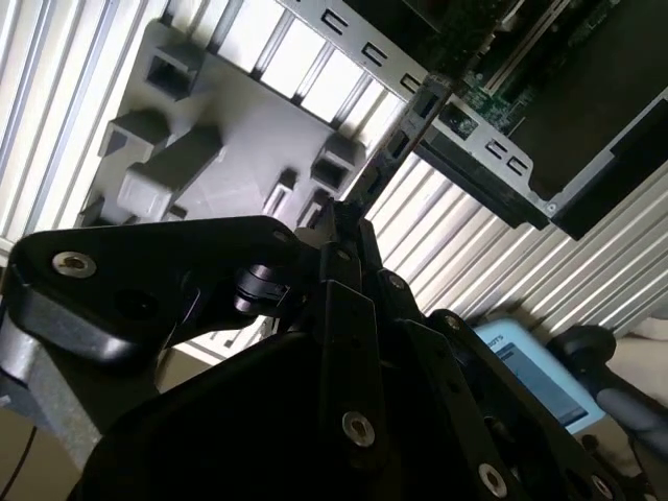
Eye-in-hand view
The surface at (150, 98) sits 35 cm from the camera.
Seen from the camera, the surface at (508, 320) lies at a depth of 43 cm.
Of the surface at (158, 350) and the surface at (585, 387), the lower depth value goes to the surface at (158, 350).
The surface at (597, 152) is at a depth of 21 cm.
The camera is separated from the surface at (102, 468) by 5 cm.
The z-distance from the camera to the surface at (281, 147) is 37 cm.
